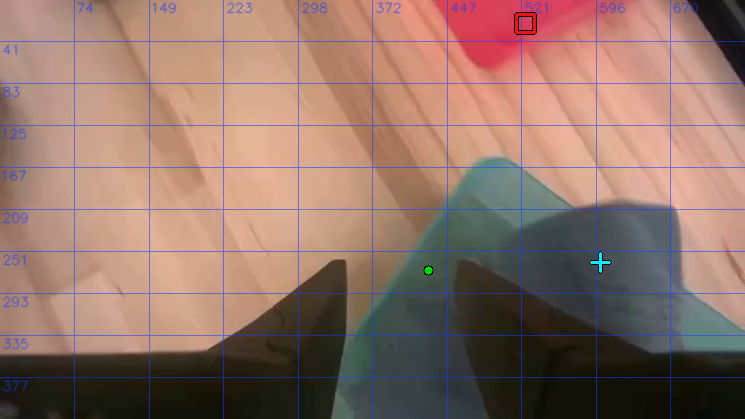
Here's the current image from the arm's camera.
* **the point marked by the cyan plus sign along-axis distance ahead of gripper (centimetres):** 5.1
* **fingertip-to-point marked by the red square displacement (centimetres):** 10.7 right, 8.9 up, 22.2 forward
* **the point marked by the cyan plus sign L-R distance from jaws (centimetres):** 9.1 right
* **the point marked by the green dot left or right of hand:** right
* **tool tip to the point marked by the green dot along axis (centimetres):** 8.6
